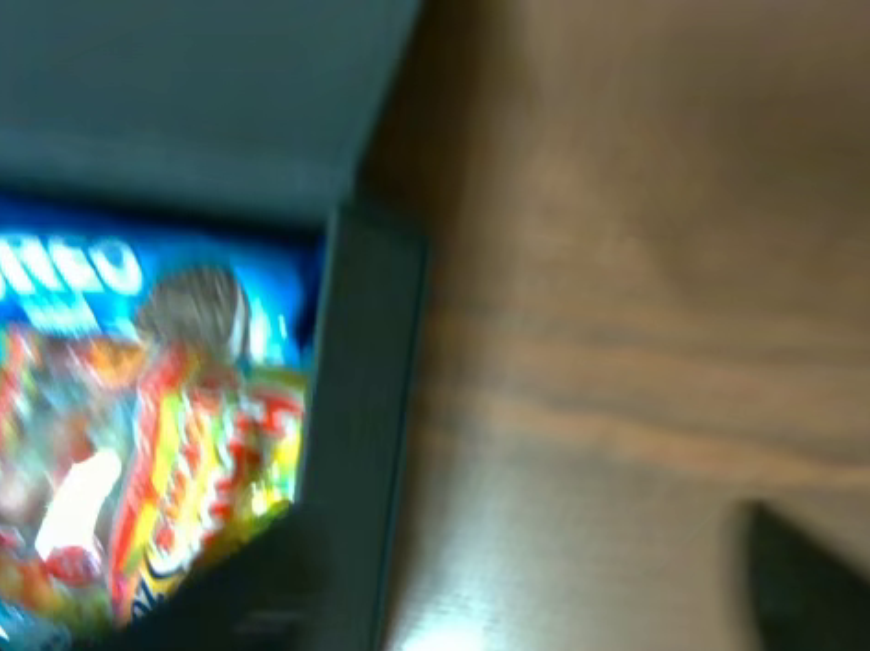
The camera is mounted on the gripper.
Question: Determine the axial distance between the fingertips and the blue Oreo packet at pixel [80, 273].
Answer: 4.4 inches.

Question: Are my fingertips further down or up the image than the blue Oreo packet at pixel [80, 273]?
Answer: Down.

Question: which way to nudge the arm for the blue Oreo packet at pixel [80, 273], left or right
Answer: Left.

